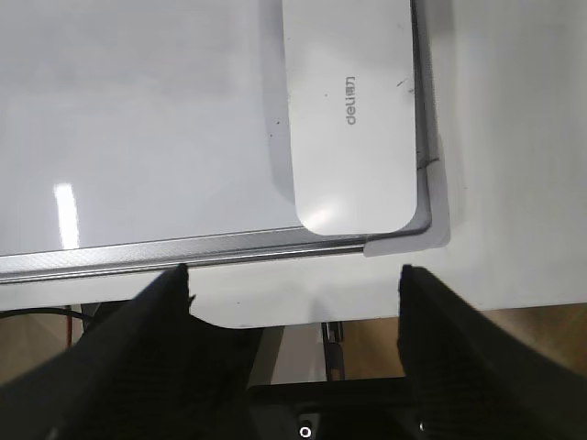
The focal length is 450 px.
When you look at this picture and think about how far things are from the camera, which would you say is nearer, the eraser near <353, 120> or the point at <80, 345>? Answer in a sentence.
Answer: Of the two, the eraser near <353, 120> and the point at <80, 345>, the one nearest the camera is the point at <80, 345>.
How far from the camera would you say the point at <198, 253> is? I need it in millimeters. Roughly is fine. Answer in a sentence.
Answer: The estimated depth of the point at <198, 253> from the camera is 266 millimetres.
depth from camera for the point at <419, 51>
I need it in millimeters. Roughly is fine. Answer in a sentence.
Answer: The estimated depth of the point at <419, 51> from the camera is 241 millimetres.
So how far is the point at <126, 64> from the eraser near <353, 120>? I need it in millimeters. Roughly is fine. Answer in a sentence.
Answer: Going straight from the point at <126, 64> to the eraser near <353, 120> covers 137 millimetres.
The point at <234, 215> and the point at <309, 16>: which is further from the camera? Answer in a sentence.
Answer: Checking the point at <234, 215> against the point at <309, 16>, the farther from the camera turns out to be the point at <234, 215>.
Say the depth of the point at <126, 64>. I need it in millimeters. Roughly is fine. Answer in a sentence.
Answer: From where the picture was taken, the point at <126, 64> is about 258 millimetres away.
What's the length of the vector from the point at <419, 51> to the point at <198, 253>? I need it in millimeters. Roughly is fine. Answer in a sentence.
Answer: The distance separating the point at <419, 51> and the point at <198, 253> is roughly 167 millimetres.
